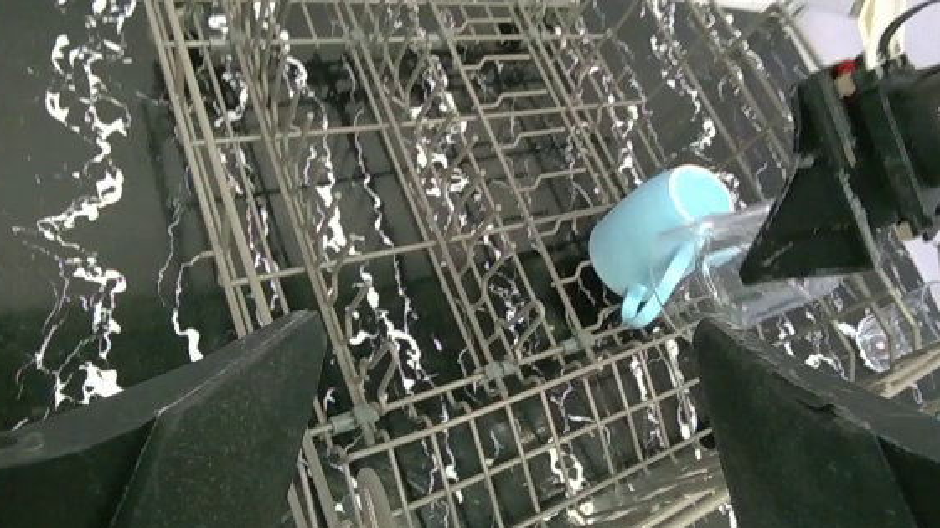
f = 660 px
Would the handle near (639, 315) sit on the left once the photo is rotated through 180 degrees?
Yes.
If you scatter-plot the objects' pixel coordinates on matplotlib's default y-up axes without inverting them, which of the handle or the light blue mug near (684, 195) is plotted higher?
The handle.
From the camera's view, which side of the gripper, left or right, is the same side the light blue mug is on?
Right.
